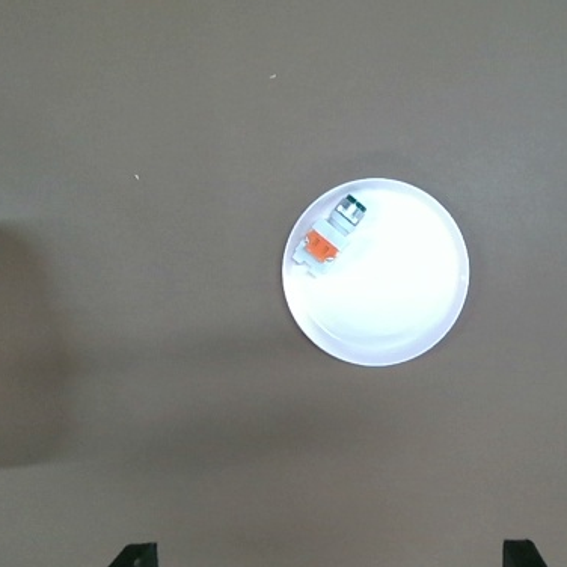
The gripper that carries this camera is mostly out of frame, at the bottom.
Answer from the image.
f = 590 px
forward gap from fingertips along the approach axis to the plate at <395, 302>:
44.0 centimetres
Camera frame vertical offset sign from the gripper axis for the plate at <395, 302>:
Up
the plate at <395, 302> lateral position vs fingertips:
Right: 4.1 centimetres
